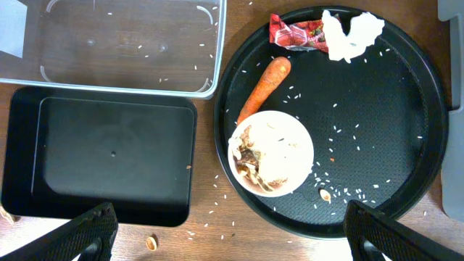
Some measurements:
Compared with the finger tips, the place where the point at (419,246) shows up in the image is lower.
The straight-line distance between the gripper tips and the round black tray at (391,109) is 15 in.
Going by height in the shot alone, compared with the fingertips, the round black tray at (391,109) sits higher.
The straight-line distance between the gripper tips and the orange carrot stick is 11 in.
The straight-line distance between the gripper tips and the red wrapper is 13 in.
